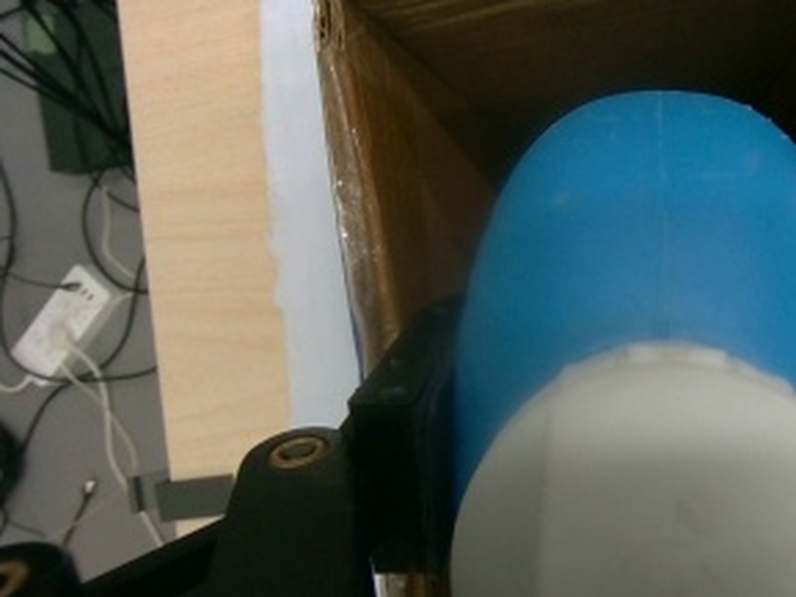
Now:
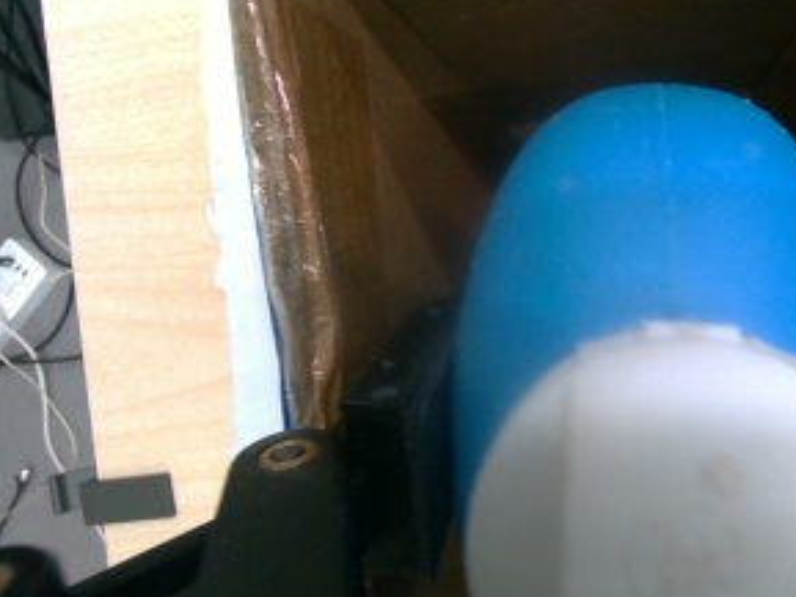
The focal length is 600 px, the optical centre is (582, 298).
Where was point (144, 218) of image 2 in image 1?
[210, 245]
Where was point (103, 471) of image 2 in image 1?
[175, 473]
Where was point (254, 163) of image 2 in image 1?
[339, 209]
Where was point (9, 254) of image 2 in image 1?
[76, 279]
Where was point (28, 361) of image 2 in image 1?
[93, 379]
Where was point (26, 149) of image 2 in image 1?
[91, 183]
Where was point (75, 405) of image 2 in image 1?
[136, 419]
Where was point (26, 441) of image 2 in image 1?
[89, 454]
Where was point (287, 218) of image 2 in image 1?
[357, 251]
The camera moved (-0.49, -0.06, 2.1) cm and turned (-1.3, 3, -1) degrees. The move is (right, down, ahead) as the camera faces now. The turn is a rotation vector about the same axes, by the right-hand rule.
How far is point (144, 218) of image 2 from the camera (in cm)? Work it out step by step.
Same point in image 1: (210, 245)
Lens distortion: small
Corrected for the turn = (210, 245) rotated by (1.3, -3, 1) degrees = (165, 222)
Shift in x = 165 - 144 = 21 px
Pixels from centre = 165 - 582 = -417 px
Depth = (focal length * move right - pixels from centre * move ahead) / shift = (600 * (-0.49) - (-417) * 2.1) / 21 = (-294 - (-875.7)) / 21 = 581.7 / 21 = 27.7 cm
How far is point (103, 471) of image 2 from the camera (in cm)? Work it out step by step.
Same point in image 1: (175, 473)
Lens distortion: small
Corrected for the turn = (175, 473) rotated by (1.3, -3, 1) degrees = (127, 457)
Shift in x = 127 - 103 = 24 px
Pixels from centre = 127 - 582 = -455 px
Depth = (focal length * move right - pixels from centre * move ahead) / shift = (600 * (-0.49) - (-455) * 2.1) / 24 = (-294 - (-955.5)) / 24 = 661.5 / 24 = 27.6 cm
